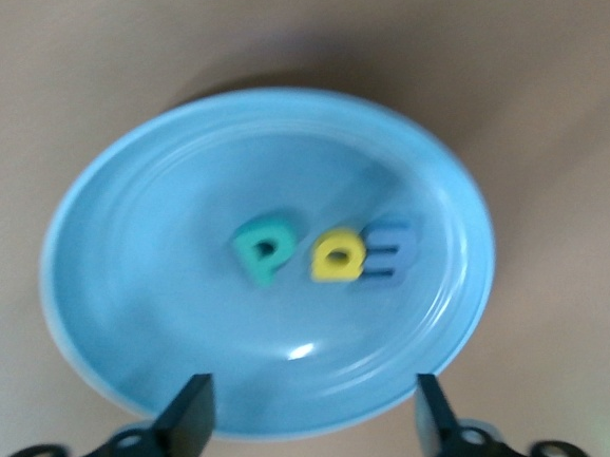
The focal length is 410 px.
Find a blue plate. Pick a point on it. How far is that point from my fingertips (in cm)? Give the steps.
Where the fingertips would meet: at (315, 388), depth ≈ 16.4 cm
Blue plate: at (153, 303), depth ≈ 19.8 cm
Forward = object depth - fingertip depth = 19.8 - 16.4 = 3.4 cm
Right of the fingertips ≈ -8.1 cm
Down from the fingertips ≈ -2.8 cm
Straight-line distance = √(forward² + right² + down²) = √(3.4² + (-8.1)² + (-2.8)²) = 9.2 cm
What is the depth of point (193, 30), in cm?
14.7
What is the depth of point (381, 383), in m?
0.237
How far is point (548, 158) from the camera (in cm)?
19.7
